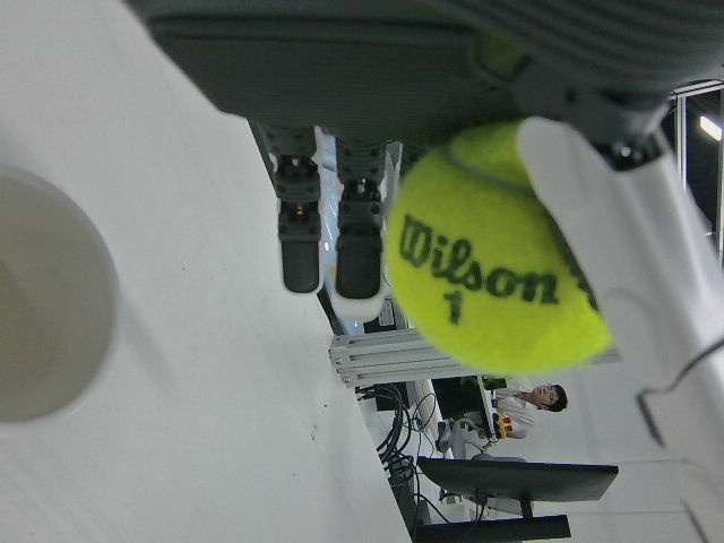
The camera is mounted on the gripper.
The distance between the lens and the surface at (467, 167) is 9.8 cm.
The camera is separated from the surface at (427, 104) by 9.1 cm.
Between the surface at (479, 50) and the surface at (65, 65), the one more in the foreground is the surface at (479, 50).
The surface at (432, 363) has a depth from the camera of 64.4 cm.
